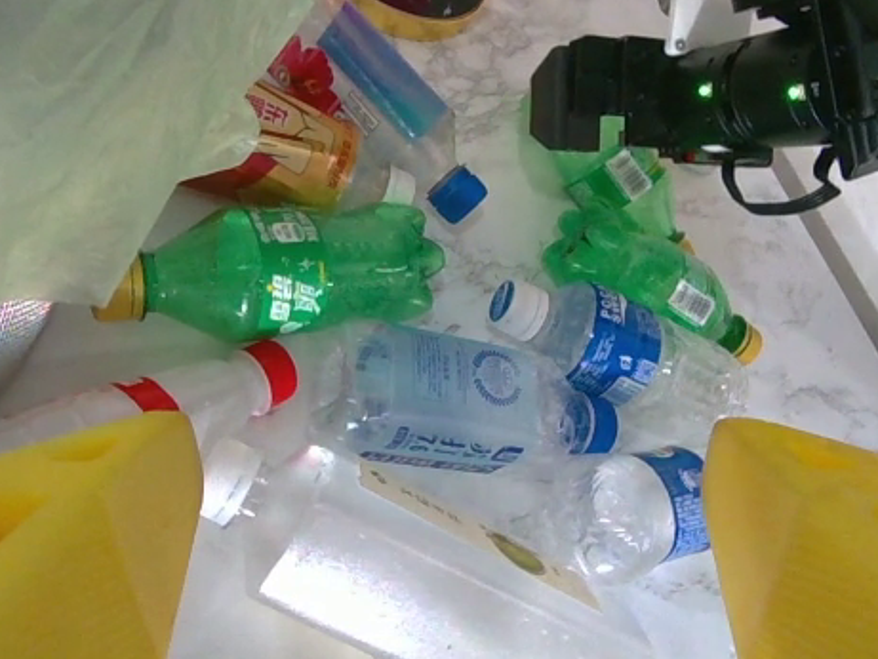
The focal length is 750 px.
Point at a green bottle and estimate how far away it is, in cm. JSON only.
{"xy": [286, 269], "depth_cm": 32.3}
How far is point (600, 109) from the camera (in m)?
0.419
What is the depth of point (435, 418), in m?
0.331
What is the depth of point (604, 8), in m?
0.682
